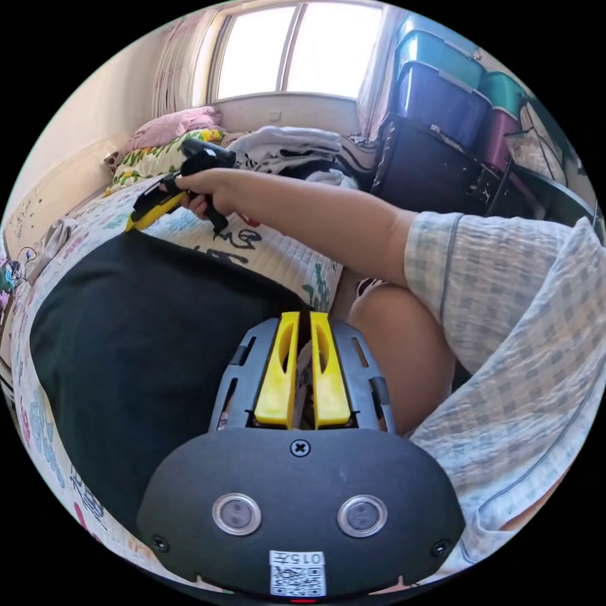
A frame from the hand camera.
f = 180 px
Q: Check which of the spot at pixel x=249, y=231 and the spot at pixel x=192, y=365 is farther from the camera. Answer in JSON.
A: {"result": "spot at pixel x=249, y=231"}
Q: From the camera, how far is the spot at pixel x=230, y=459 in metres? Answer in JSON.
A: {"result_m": 0.04}
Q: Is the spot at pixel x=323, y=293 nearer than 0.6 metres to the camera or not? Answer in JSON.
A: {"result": true}
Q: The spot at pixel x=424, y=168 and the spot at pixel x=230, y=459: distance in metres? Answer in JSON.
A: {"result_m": 1.06}
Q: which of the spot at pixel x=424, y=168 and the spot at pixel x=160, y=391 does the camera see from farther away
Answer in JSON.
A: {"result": "spot at pixel x=424, y=168"}
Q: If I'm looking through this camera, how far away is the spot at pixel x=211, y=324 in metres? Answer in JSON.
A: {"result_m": 0.22}
